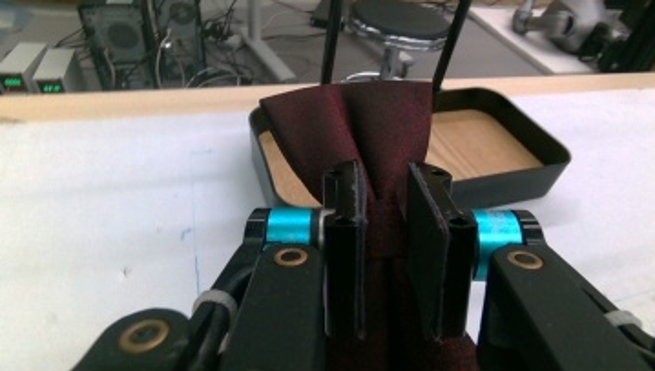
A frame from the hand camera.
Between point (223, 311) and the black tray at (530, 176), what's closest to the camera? Point (223, 311) is closest.
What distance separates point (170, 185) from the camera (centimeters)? It's 24.2 cm away.
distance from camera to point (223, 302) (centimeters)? 6.7 cm, roughly.
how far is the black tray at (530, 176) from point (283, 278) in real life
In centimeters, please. Estimated: 22.6 cm.
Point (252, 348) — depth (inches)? The camera is 2.0 in from point (252, 348).
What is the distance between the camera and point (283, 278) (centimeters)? Maybe 6.4 cm.
